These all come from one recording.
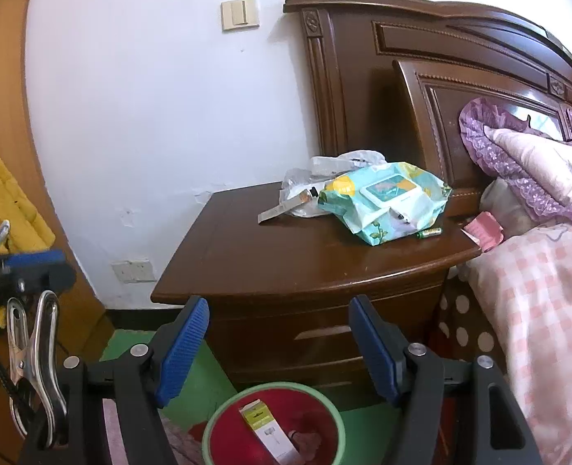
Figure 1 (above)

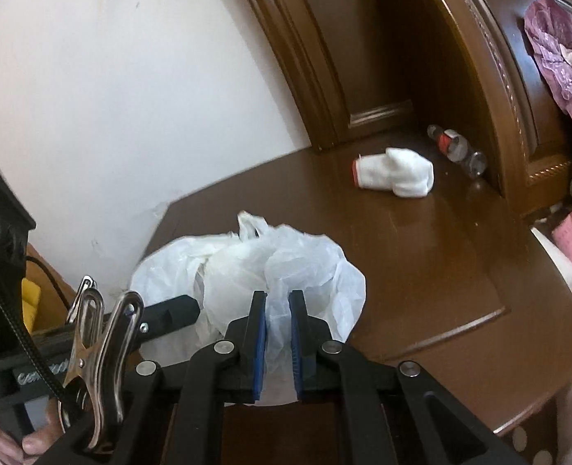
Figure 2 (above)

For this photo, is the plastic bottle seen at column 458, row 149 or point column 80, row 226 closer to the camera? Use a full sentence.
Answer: When the plastic bottle seen at column 458, row 149 and point column 80, row 226 are compared by distance to the camera, the closer is the plastic bottle seen at column 458, row 149.
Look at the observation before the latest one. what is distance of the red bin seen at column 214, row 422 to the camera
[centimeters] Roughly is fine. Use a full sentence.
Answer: Seen from the camera, the red bin seen at column 214, row 422 lies at a depth of 38 cm.
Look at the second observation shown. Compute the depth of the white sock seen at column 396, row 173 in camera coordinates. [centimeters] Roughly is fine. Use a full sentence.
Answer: Relative to the camera, the white sock seen at column 396, row 173 sits at a depth of 21 cm.
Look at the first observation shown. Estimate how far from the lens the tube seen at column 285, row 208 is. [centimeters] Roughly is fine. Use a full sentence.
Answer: The range from the camera to the tube seen at column 285, row 208 is 44 cm.
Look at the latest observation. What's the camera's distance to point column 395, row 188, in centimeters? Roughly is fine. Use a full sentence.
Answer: From the lens, point column 395, row 188 is about 23 cm away.
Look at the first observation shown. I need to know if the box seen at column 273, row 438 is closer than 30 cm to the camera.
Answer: No
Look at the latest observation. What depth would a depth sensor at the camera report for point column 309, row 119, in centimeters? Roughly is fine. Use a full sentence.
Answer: The distance between the lens and point column 309, row 119 is 33 cm.
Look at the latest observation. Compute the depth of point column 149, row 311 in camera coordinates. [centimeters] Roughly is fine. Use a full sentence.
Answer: From the look of it, point column 149, row 311 is 12 cm from the camera.
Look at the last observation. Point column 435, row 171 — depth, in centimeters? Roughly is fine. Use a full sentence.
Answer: The photo places point column 435, row 171 at a depth of 24 cm.
